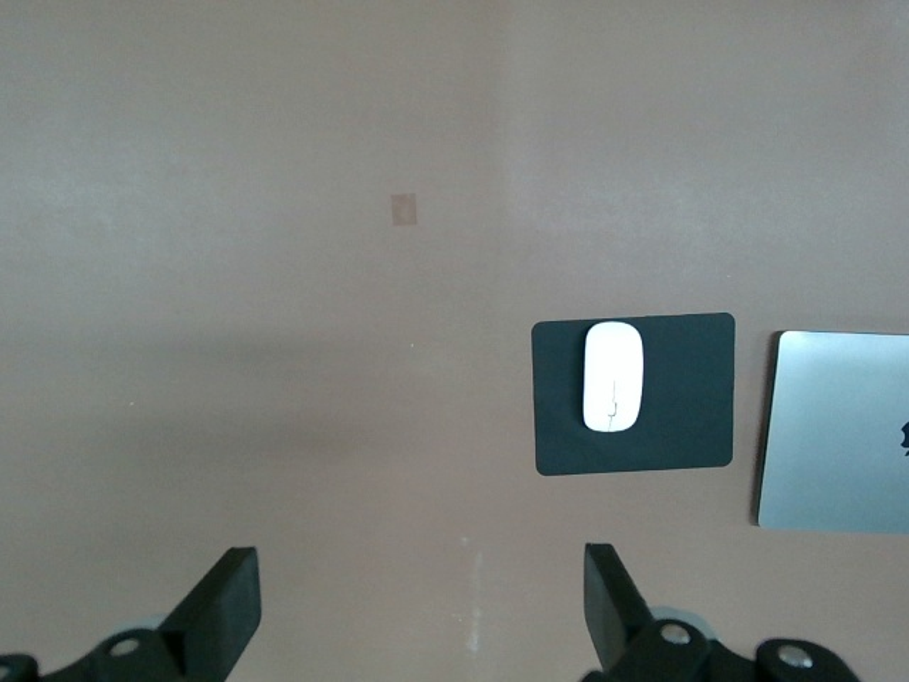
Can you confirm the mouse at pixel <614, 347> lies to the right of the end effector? Yep
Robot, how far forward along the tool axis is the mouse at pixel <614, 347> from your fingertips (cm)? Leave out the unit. 39.3
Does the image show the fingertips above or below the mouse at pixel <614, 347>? Below
